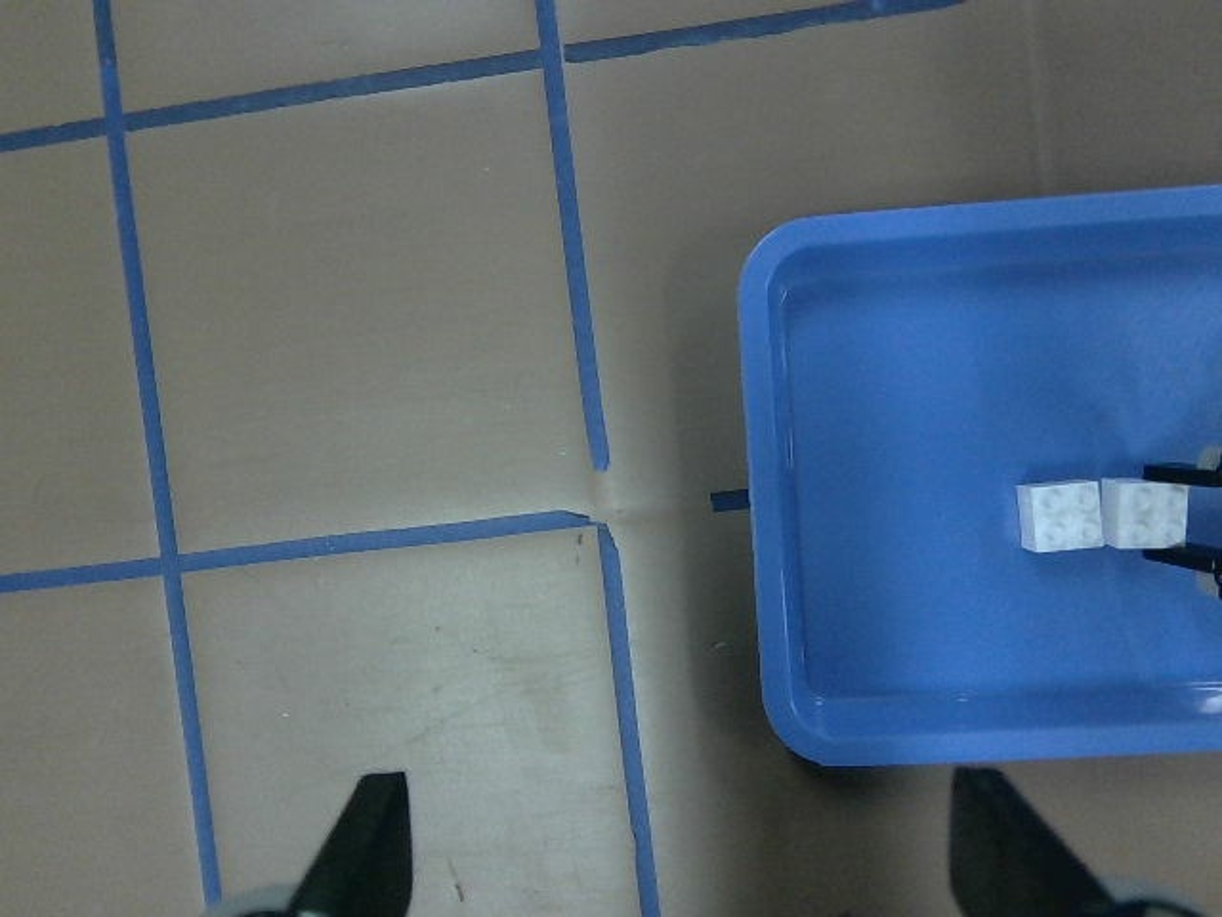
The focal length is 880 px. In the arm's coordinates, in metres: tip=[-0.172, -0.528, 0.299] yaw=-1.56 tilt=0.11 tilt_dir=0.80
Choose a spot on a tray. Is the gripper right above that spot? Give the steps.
Tray: pixel (783, 575)
Spot straight below the gripper: (685, 553)
Offset right in the image ≈ 0.048 m
Offset up in the image ≈ -0.007 m
Image right, in the arm's axes = (cos(yaw), sin(yaw)) = (cos(-1.56), sin(-1.56)) = (0.011, -1.000)
Image up, in the arm's axes = (-sin(yaw), cos(yaw)) = (1.000, 0.011)
Move = offset right · image right + offset up · image up = 0.048 · (0.011, -1.000) + (-0.007) · (1.000, 0.011) = (-0.006, -0.048) m
New position = tip + move = (-0.172, -0.528) + (-0.006, -0.048) = (-0.178, -0.576) m
Length of the move = √((-0.006)² + (-0.048)²) = 0.048 m
Lined up (within 0.02 m)? 0.048 ≥ 0.02, so no
